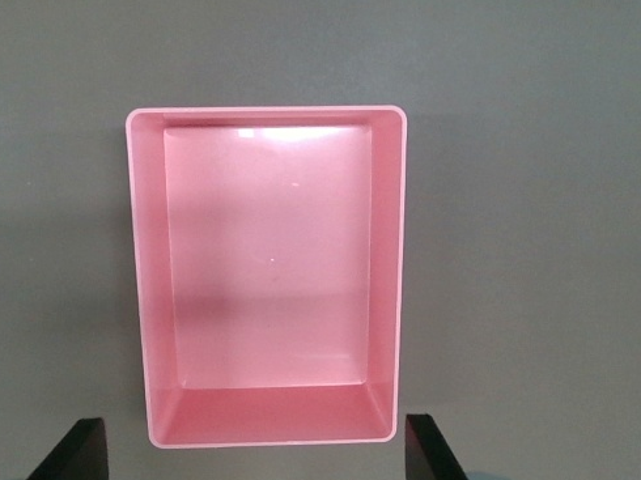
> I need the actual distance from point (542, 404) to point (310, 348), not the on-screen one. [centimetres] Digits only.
29.0
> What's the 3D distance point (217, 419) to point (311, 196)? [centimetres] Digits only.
25.5
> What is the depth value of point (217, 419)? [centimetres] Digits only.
52.3
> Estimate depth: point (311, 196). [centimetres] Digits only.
54.6
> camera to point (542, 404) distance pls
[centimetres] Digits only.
62.1
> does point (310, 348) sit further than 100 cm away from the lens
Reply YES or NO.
NO
